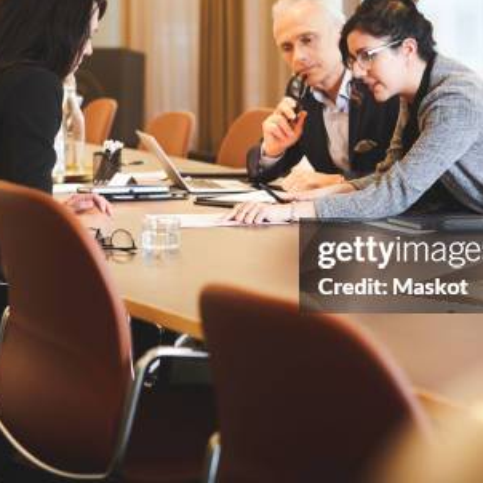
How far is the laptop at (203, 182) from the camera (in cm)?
408.6
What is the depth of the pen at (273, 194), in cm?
370.7
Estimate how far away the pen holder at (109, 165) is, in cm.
422.7
